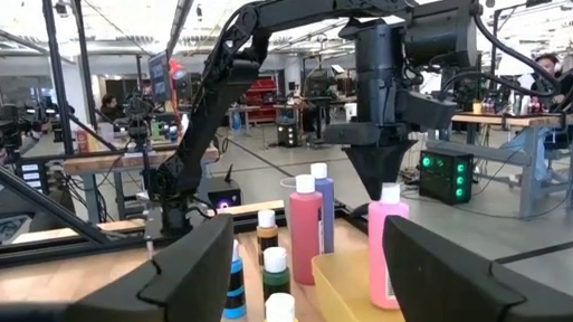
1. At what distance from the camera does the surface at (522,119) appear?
9.7 ft
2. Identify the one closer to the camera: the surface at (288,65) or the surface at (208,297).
the surface at (208,297)
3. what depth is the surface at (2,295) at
1.8 ft
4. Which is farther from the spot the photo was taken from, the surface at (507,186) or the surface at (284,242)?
the surface at (507,186)
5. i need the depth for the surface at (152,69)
9.6 ft
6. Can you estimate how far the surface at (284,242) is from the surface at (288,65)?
16.8 ft
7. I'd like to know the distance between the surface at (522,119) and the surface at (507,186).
4.4 ft
